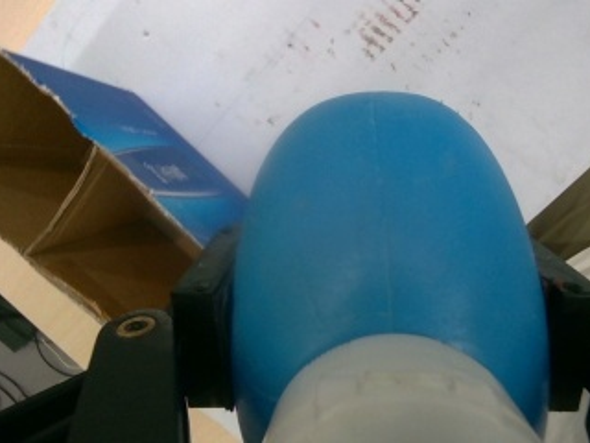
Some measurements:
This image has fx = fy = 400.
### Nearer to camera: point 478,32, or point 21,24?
point 478,32

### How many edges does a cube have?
A cube has twelve edges.

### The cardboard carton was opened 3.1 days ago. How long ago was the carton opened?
3.1 days ago

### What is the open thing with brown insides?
A cardboard box

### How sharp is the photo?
The photo is somewhat soft and grainy, with little fine detail.

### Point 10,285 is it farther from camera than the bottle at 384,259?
yep

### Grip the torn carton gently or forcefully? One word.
Gently

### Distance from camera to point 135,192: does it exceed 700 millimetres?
nope

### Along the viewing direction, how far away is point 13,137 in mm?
360

